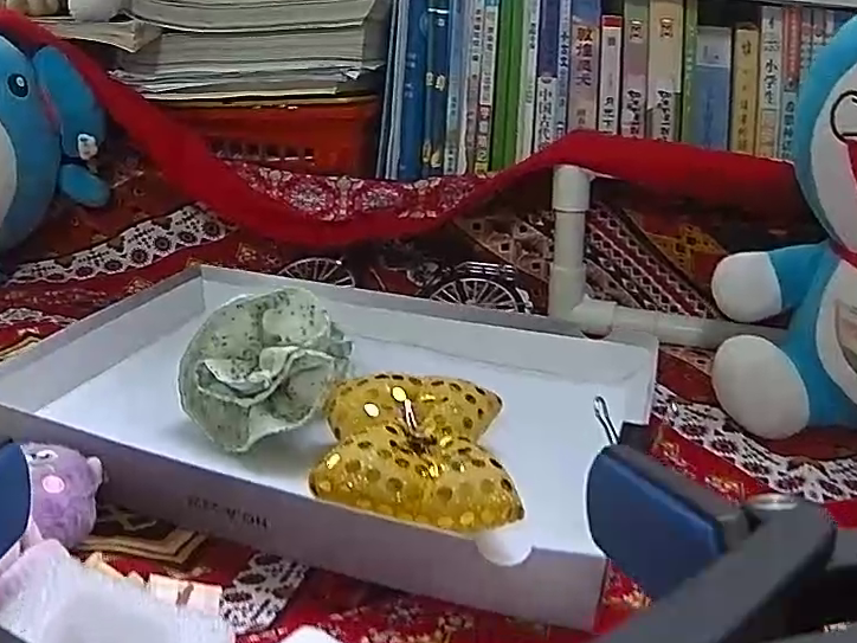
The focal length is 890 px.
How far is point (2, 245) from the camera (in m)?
0.642
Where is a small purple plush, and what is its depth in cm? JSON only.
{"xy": [60, 487], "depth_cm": 32.7}
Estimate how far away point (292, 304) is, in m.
0.442
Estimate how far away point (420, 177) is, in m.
0.635
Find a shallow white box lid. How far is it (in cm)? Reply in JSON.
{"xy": [89, 378], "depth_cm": 48.6}
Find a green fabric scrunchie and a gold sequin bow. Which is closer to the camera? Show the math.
Green fabric scrunchie: at (262, 368), depth ~ 42.3 cm
Gold sequin bow: at (416, 455), depth ~ 34.6 cm
Compare the depths: 34.6 < 42.3
Answer: gold sequin bow
